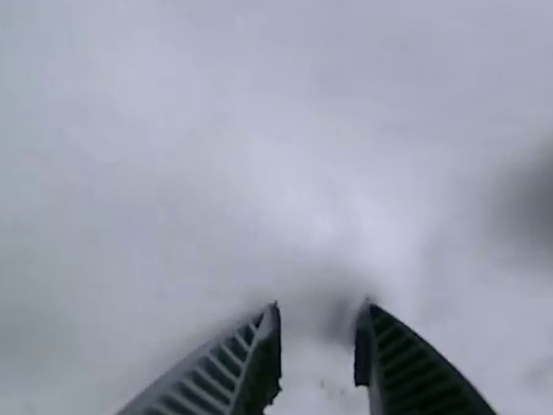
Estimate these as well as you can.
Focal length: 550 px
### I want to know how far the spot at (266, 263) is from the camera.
Seen from the camera, the spot at (266, 263) lies at a depth of 11.3 centimeters.

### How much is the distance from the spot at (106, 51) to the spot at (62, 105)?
The 3D distance between the spot at (106, 51) and the spot at (62, 105) comes to 1.4 centimeters.

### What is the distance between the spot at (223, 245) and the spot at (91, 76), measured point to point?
The direct distance between the spot at (223, 245) and the spot at (91, 76) works out to 4.1 centimeters.

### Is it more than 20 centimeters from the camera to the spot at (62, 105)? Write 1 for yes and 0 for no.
0

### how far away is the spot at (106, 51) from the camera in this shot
In camera coordinates, the spot at (106, 51) has a depth of 10.6 centimeters.

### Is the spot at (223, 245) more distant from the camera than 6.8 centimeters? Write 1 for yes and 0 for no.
1

